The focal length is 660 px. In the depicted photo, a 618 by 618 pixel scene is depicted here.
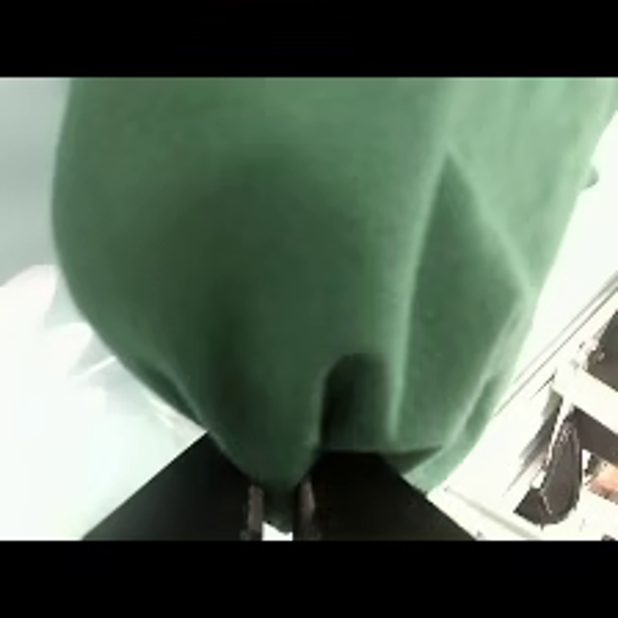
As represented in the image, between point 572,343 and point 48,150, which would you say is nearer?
point 48,150

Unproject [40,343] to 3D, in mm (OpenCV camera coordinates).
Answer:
(-57, 6, 153)

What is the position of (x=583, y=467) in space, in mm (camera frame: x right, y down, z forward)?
(264, 132, 592)

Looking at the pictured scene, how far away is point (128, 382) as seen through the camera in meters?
0.18

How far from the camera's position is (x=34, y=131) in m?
0.13

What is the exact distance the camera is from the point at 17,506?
0.17m

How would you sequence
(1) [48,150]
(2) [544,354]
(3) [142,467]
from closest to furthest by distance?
(1) [48,150] → (3) [142,467] → (2) [544,354]

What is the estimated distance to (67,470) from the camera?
175 millimetres

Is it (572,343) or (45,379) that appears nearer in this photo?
(45,379)

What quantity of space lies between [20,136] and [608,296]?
0.55 metres

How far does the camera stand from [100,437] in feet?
0.59

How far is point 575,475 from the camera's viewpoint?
0.59 m

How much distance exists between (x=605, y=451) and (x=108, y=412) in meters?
0.52

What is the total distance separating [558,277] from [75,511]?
36.1cm

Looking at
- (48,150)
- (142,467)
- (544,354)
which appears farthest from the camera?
(544,354)

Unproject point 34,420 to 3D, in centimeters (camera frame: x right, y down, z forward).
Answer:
(-6.1, 2.5, 16.1)

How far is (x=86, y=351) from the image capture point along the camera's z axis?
0.16 meters

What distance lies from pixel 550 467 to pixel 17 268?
0.56 meters

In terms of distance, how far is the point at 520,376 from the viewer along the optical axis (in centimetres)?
46.3

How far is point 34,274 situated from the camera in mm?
145

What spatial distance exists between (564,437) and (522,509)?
0.250ft

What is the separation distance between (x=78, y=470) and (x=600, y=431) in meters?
0.52
